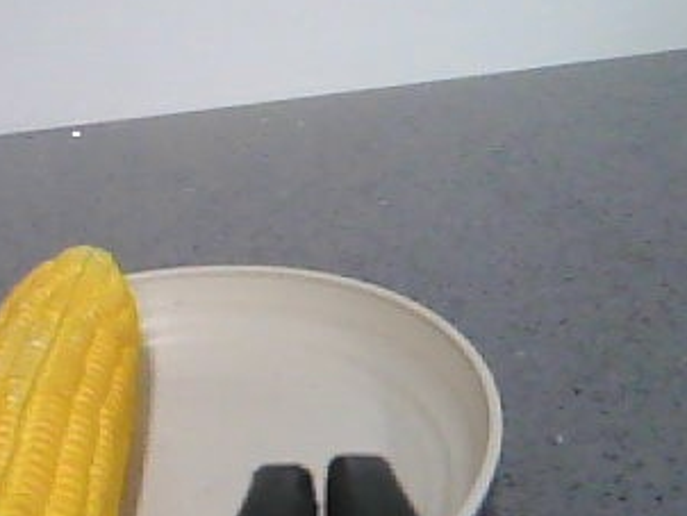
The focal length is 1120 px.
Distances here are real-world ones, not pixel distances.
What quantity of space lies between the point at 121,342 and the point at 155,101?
353 mm

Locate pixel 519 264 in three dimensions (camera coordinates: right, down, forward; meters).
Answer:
(0.065, 0.002, 0.418)

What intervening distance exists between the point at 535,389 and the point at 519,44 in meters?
0.357

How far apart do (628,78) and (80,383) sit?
412mm

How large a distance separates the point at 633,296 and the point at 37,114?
39.0 centimetres

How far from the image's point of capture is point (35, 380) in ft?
0.934

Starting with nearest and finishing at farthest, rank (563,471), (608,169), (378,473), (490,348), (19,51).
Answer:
(378,473), (563,471), (490,348), (608,169), (19,51)

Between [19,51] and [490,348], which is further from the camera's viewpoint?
[19,51]

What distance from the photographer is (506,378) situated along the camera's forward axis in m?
0.346

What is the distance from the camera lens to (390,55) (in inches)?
25.58

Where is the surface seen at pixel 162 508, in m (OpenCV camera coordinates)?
(-0.047, 0.065, 0.291)

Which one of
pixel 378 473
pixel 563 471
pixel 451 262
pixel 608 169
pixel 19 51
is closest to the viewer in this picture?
pixel 378 473

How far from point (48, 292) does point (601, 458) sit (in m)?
0.164

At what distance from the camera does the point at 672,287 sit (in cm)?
38.9

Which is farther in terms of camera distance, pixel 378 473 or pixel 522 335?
pixel 522 335

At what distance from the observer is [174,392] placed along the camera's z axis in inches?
13.36

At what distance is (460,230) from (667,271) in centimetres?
8.6

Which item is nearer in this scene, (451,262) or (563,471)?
(563,471)

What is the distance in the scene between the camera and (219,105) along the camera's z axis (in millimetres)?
652

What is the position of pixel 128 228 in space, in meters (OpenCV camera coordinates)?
(-0.094, -0.013, 0.487)

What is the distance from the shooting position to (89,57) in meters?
0.636

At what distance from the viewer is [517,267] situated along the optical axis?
0.416 m

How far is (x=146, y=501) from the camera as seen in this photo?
0.294 m
